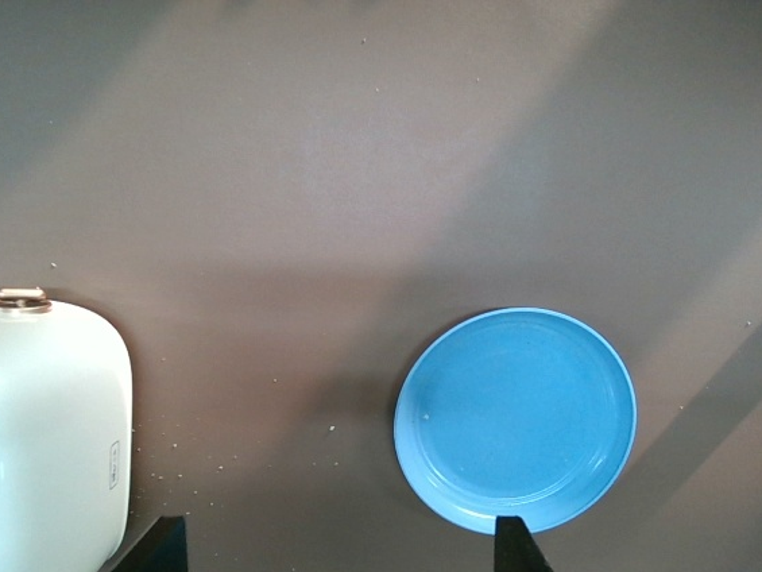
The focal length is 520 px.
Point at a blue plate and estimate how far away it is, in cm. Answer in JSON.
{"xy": [515, 414], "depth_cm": 44.6}
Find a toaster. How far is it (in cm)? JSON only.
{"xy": [34, 367], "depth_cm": 30.8}
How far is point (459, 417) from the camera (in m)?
0.45
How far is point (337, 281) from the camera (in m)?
0.42
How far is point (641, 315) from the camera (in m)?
0.44
